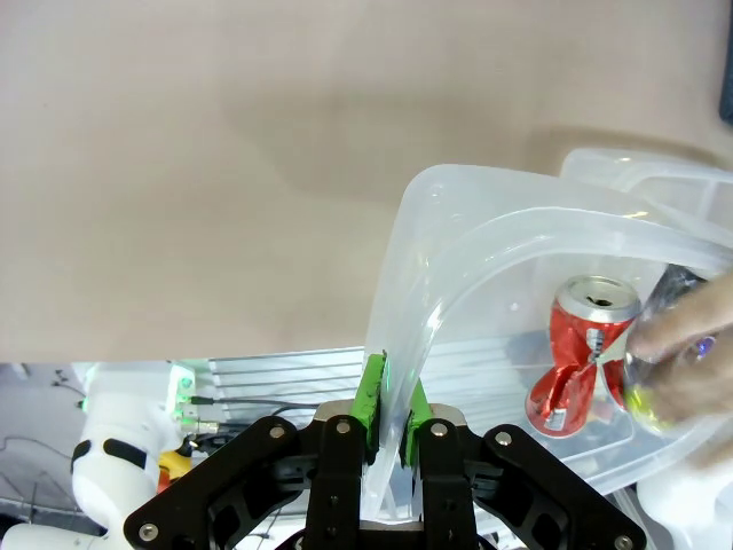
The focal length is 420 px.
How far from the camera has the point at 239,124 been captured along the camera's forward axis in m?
0.281

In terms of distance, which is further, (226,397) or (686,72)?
(226,397)

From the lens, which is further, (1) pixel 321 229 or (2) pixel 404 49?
(1) pixel 321 229

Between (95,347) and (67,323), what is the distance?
41 mm

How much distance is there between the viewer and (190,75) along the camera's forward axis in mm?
252

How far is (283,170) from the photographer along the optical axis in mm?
307

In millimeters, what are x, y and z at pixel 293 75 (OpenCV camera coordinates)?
(-52, -146, 268)

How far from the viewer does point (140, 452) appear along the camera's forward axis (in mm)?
423

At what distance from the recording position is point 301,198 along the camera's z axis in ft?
1.063

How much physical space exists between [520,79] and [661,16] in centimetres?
18.6

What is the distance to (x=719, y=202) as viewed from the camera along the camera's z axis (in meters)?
0.406

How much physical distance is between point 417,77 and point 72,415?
206.0 cm

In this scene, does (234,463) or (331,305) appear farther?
(331,305)

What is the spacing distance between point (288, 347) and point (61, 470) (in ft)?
7.951

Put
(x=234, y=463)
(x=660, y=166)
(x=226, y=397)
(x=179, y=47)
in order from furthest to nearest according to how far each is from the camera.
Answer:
1. (x=226, y=397)
2. (x=660, y=166)
3. (x=179, y=47)
4. (x=234, y=463)

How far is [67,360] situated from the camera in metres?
0.371

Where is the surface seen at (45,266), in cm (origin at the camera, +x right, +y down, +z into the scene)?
(-30.1, -1.4, 30.7)

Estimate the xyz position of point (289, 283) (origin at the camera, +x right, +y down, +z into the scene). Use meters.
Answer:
(-0.069, 0.002, 0.367)

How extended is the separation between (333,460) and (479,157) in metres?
0.294

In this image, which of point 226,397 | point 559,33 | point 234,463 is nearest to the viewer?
point 234,463

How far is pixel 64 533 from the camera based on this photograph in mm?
307

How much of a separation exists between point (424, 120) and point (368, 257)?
0.419ft

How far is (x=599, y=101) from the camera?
0.312 meters
